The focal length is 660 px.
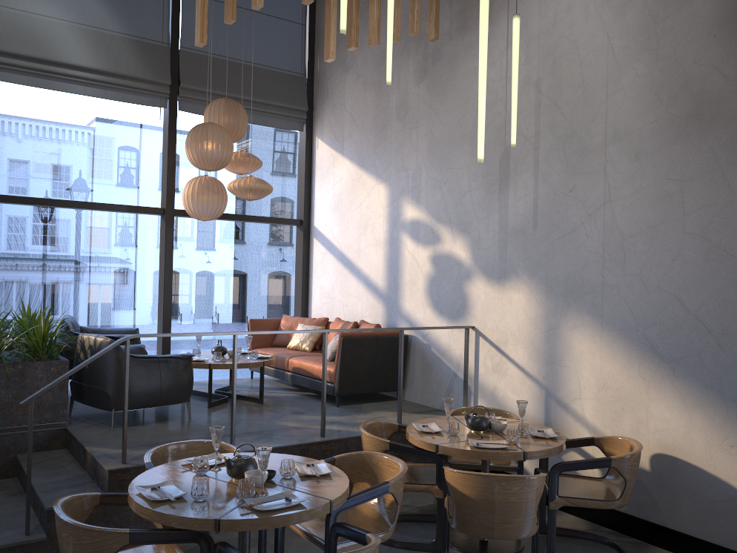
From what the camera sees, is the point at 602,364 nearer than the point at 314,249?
Yes

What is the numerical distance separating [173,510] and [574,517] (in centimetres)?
340

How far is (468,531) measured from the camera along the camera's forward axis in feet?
12.1

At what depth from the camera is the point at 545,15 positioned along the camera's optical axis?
5508 millimetres

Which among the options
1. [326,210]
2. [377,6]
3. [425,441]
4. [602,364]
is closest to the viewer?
[425,441]

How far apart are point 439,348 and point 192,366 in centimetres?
237

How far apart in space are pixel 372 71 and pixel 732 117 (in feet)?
14.1

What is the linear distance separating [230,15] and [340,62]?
10.5 ft

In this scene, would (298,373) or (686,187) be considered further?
(298,373)

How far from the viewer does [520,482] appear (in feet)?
11.7

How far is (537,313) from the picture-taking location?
5496 mm

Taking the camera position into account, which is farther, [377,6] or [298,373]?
[298,373]

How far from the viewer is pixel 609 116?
4.97m

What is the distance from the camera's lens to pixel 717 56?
4307 millimetres

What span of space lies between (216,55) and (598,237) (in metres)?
5.23

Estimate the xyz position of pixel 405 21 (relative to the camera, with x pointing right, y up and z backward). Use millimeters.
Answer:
(405, 2752, -7095)

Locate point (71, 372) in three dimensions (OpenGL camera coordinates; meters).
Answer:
(-1.87, -0.61, -4.15)

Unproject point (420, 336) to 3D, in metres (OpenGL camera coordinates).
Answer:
(0.54, -0.62, -6.76)

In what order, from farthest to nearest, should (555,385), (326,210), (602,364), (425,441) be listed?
(326,210) > (555,385) > (602,364) > (425,441)

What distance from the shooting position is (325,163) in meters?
8.42

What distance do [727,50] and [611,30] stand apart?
96 cm

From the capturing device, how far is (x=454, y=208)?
6.39 metres

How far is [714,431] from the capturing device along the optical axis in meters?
4.27
